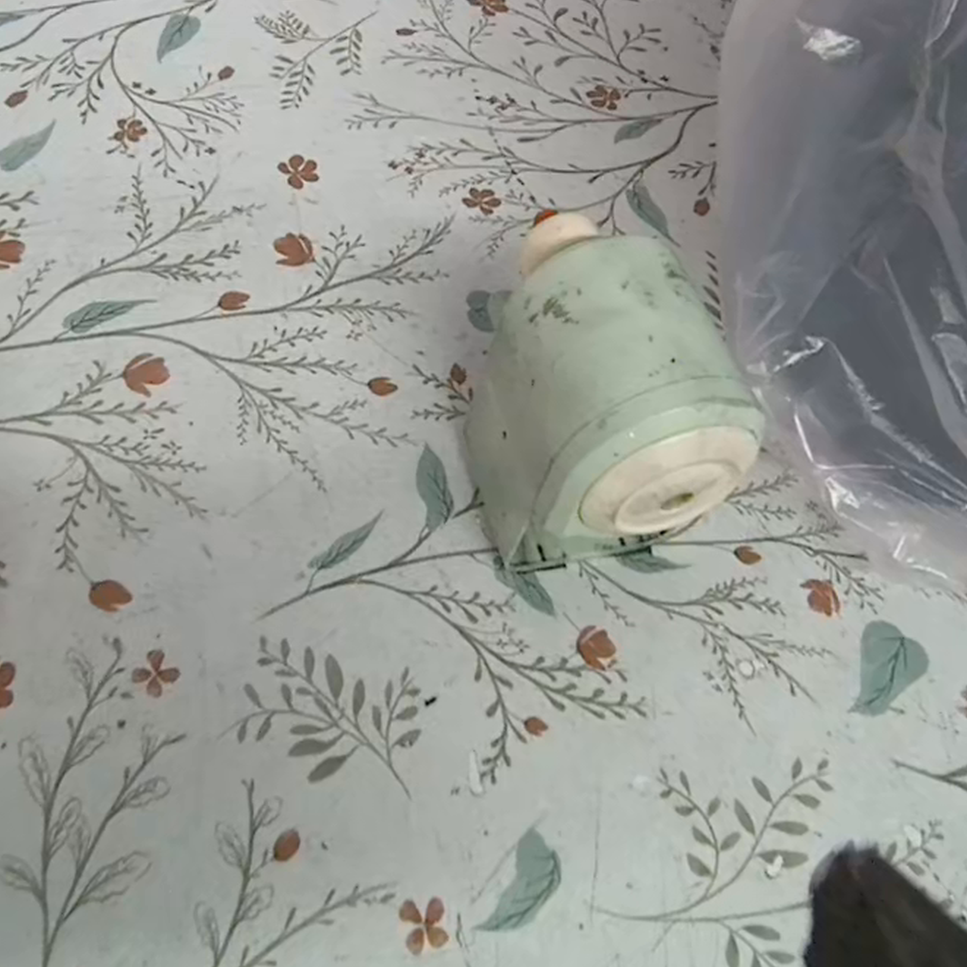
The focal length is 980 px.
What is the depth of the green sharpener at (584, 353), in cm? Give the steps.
Real span ≈ 8.8 cm
Edge pixels: (540, 222), (649, 540)
Span in the image = √((649 - 540)² + (540 - 222)²) = 336 px
Depth = focal length × real span / span in the image = 980 × 8.8 / 336 = 25.7 cm
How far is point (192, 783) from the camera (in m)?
0.26
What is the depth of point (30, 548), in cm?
29.0
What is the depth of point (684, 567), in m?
0.30
